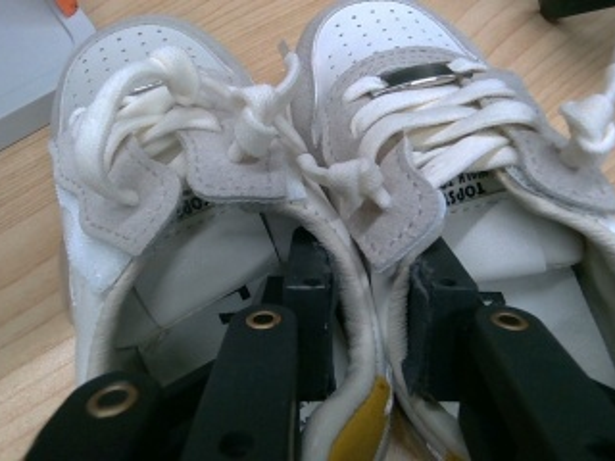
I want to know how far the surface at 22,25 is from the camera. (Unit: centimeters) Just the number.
17.0
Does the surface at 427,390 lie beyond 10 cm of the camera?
No
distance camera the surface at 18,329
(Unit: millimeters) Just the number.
139
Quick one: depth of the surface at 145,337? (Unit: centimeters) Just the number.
9.6
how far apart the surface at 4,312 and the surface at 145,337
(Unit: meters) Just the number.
0.077
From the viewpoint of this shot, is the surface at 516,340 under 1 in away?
No
